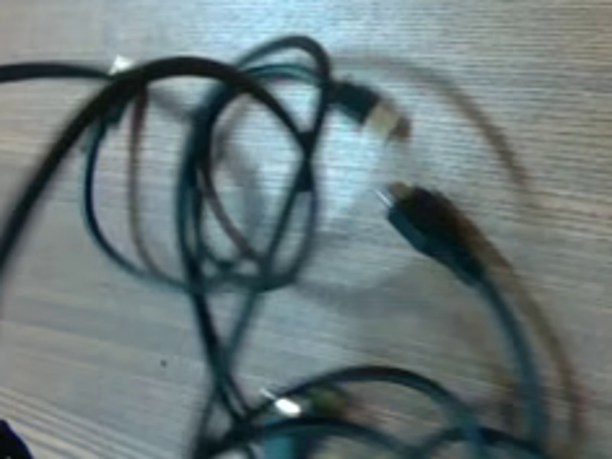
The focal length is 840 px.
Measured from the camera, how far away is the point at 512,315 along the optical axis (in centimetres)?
31.1

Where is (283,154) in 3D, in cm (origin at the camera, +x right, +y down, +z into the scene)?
(-0.9, -3.3, 37.0)

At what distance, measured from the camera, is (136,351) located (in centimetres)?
41.8

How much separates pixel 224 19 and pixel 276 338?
0.480 ft

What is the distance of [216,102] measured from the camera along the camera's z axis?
0.39 meters

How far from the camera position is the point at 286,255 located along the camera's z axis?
369mm

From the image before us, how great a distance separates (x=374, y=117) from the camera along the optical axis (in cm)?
34.4

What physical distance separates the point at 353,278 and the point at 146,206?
11.9 cm

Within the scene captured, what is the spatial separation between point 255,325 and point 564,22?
18.4 cm

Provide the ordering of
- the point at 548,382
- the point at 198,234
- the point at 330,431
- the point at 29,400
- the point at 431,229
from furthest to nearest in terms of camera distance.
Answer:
the point at 29,400 > the point at 198,234 > the point at 330,431 > the point at 431,229 > the point at 548,382

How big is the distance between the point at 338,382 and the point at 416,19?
152 millimetres

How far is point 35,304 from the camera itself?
459mm

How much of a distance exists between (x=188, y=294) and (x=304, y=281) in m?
0.07

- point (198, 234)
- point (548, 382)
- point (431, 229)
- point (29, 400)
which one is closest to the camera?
point (548, 382)

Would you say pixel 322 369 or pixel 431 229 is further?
pixel 322 369

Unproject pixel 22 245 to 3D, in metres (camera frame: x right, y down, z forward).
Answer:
(-0.146, 0.007, 0.465)

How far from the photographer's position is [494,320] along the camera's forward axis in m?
0.32

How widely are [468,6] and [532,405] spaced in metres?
0.15

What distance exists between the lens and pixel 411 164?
33.5cm

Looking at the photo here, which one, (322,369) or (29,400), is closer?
(322,369)

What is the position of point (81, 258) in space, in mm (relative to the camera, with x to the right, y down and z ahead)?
(-110, 13, 440)

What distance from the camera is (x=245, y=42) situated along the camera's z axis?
0.38 meters

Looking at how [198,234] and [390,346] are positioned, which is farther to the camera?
[198,234]
